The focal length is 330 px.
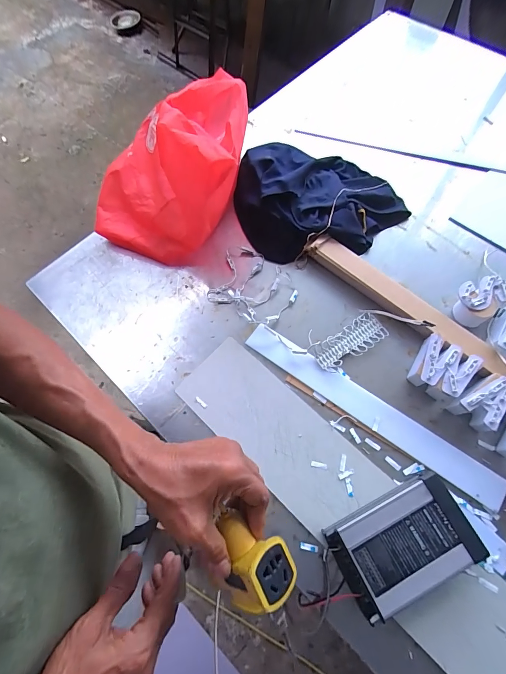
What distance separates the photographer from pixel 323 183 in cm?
67.3

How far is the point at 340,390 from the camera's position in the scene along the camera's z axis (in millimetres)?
550

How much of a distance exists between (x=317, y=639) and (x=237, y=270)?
1182mm

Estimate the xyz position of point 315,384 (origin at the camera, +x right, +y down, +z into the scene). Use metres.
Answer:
(0.106, 0.081, 0.557)

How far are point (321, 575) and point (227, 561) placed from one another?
0.800ft

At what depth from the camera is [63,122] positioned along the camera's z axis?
2.001 meters

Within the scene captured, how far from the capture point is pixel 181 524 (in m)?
0.268

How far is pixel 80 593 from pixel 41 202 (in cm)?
180.7

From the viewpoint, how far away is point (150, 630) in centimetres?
28.6

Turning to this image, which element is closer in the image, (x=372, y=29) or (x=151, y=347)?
(x=151, y=347)

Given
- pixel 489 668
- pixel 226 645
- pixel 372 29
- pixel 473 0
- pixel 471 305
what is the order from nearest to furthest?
pixel 489 668 → pixel 471 305 → pixel 372 29 → pixel 226 645 → pixel 473 0

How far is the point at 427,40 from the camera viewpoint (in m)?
0.924

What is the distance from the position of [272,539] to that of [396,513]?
229mm

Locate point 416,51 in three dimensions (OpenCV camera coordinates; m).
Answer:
(0.466, -0.816, 0.933)

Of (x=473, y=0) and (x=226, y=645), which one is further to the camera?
(x=473, y=0)

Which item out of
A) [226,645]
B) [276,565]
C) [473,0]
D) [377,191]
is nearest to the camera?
[276,565]

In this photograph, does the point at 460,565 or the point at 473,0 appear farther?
the point at 473,0

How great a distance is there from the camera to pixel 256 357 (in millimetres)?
579

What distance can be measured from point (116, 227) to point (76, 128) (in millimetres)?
1736

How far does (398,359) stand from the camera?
1.864 feet

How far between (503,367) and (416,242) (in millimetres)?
286

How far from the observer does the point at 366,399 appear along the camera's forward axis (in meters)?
0.543

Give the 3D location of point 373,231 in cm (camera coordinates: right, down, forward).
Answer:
(24.3, -21.3, 66.0)
